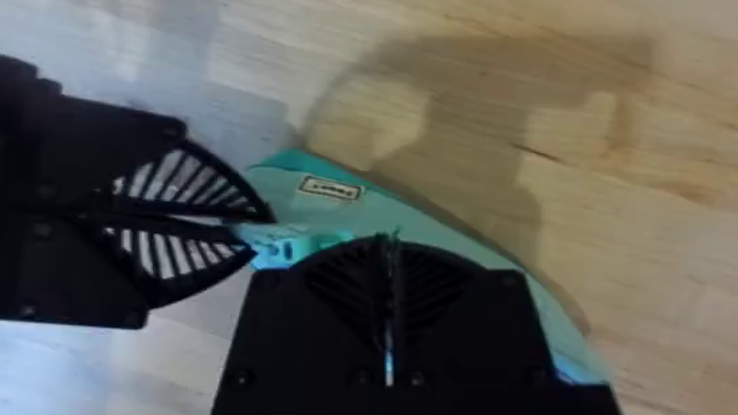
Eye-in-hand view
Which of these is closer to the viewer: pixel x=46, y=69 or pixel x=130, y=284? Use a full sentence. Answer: In this photo, of pixel x=46, y=69 and pixel x=130, y=284, the one closer to the camera is pixel x=130, y=284.
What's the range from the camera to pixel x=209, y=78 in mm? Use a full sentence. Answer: The range from the camera to pixel x=209, y=78 is 305 mm.
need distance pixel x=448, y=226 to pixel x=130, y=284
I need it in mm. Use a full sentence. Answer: distance from pixel x=448, y=226 to pixel x=130, y=284 is roughly 183 mm
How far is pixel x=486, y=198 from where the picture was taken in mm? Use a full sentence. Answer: The depth of pixel x=486, y=198 is 302 mm.
